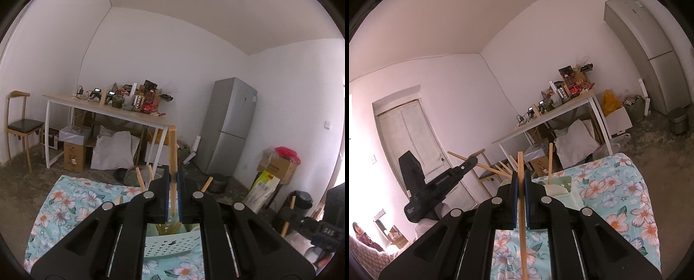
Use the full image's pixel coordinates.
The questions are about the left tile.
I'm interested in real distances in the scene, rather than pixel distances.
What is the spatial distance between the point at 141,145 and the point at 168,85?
3.641 feet

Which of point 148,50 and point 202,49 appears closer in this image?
point 148,50

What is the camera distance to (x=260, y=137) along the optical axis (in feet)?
6.00

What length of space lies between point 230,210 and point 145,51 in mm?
2483

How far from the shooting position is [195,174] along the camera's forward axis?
2.01 meters

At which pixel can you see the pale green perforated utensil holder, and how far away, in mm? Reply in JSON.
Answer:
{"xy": [170, 245], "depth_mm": 196}

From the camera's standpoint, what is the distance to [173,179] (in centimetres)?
11.1

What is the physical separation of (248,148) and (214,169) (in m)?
0.71

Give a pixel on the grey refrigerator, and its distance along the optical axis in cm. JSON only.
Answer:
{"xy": [232, 127], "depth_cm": 192.2}

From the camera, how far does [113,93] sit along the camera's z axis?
4.319 feet

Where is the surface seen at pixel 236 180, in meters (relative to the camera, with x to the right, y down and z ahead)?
(1.149, 0.787, 2.127)

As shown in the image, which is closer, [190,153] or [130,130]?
[130,130]

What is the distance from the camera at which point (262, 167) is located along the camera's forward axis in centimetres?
134.1

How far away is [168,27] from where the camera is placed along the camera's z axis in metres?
1.89

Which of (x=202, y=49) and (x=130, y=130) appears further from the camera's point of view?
(x=202, y=49)

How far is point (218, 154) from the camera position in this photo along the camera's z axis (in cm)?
198.2

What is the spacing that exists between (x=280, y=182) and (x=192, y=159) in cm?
162.7

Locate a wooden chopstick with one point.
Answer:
(172, 154)

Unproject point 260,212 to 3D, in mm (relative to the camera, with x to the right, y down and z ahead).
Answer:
(1114, 960, 1207)

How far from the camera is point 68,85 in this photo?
1573mm
